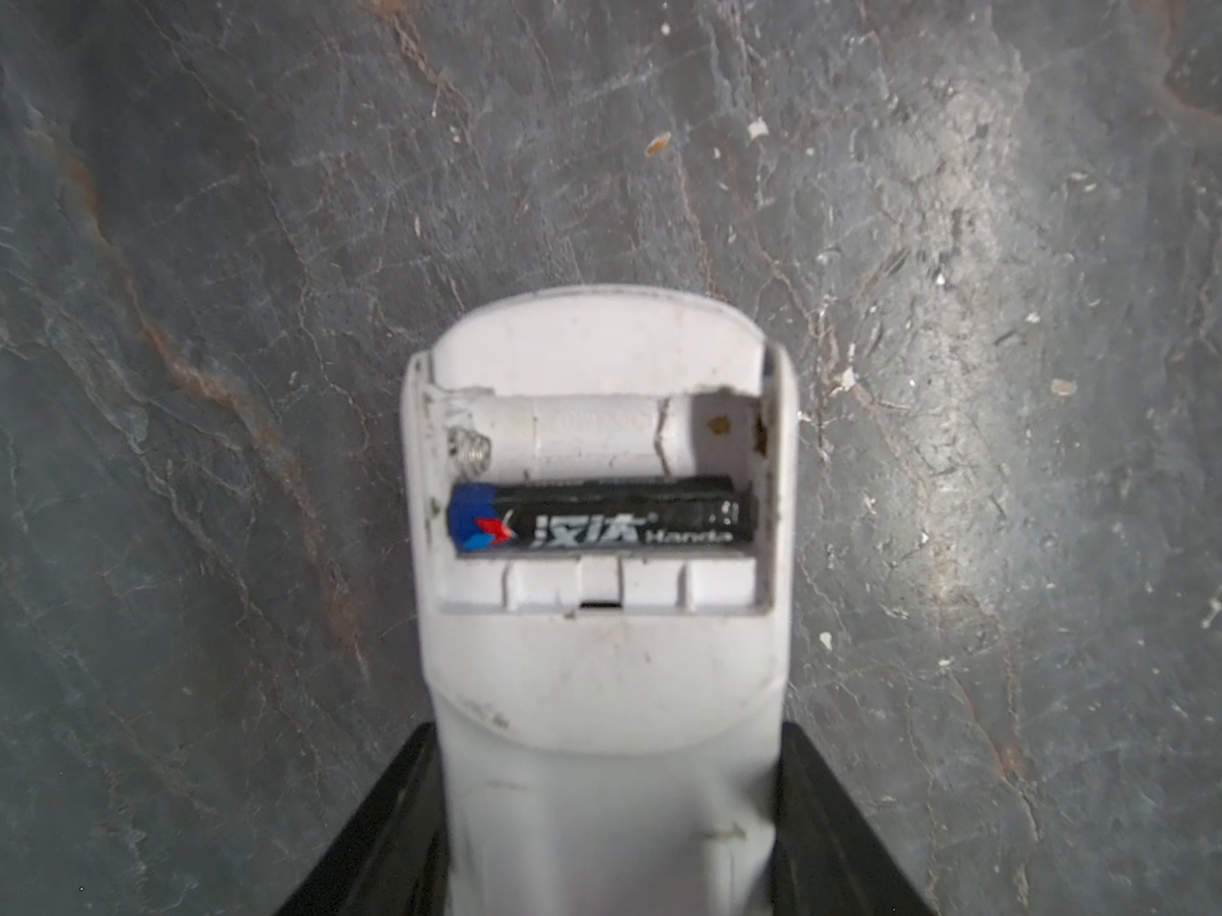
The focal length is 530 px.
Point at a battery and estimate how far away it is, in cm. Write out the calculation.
Location: (601, 513)
Edges: (447, 519), (754, 511)
Apparent span = √((754 − 447)² + (519 − 511)²) = 307 px
Actual span ≈ 4.6 cm
Depth = focal length × actual span ÷ apparent span = 530 × 4.6 ÷ 307 = 7.9 cm
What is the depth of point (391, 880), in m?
0.067
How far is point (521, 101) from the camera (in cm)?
13.7
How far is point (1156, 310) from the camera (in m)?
0.133
